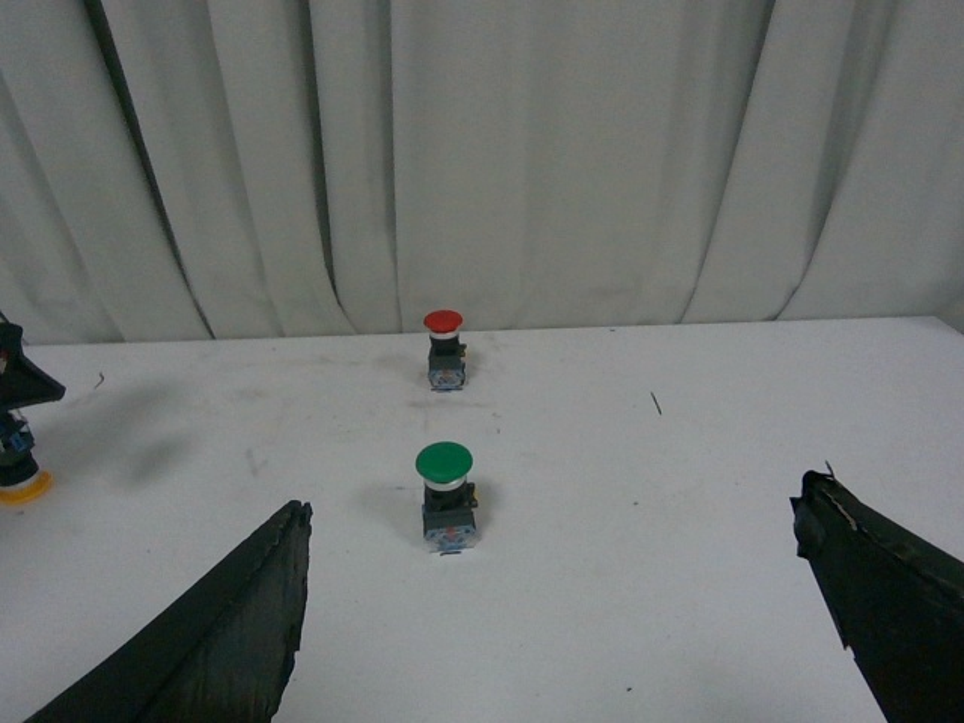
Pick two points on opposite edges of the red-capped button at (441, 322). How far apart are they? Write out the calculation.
Physical size ≈ 3.7 cm
Edges: (424, 322), (461, 322)
Size in the image = 461 − 424 = 37 px
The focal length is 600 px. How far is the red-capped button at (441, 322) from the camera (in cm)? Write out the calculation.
Depth = focal length × physical size / size in the image = 600 × 3.7 / 37 = 60.0 cm
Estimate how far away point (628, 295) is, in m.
0.700
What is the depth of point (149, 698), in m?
0.061
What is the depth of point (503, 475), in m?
0.505
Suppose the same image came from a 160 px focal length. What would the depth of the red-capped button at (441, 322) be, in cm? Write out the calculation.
Depth = focal length × physical size / size in the image = 160 × 3.7 / 37 = 16.0 cm
